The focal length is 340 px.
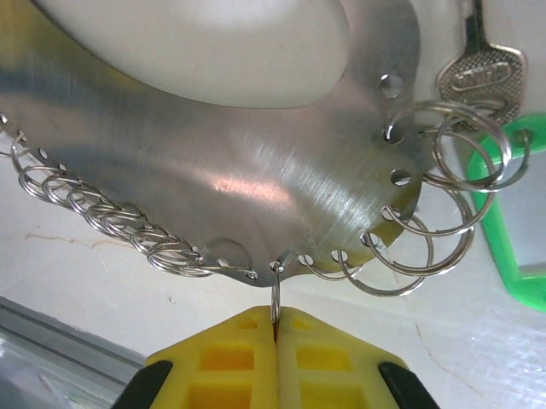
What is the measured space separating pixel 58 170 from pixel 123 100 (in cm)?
4.1

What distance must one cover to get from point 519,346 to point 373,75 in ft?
0.263

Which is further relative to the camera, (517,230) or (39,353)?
(39,353)

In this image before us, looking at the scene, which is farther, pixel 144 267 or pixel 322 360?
pixel 144 267

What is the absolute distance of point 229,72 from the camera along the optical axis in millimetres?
83

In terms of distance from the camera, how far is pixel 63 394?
0.259 meters

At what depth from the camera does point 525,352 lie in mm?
87

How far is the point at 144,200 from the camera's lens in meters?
0.105

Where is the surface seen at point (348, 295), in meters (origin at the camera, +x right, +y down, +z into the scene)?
(0.023, 0.028, 0.101)

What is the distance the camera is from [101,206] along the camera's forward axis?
11.2 centimetres

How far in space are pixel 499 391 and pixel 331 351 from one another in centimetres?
6.4

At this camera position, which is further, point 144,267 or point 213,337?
point 144,267

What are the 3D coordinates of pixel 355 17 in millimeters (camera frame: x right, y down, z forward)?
(16, -36, 63)

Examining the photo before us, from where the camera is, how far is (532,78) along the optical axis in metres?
0.060

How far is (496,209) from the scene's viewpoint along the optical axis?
72mm

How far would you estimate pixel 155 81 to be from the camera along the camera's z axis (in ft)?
0.302

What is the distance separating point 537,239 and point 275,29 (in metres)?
0.074
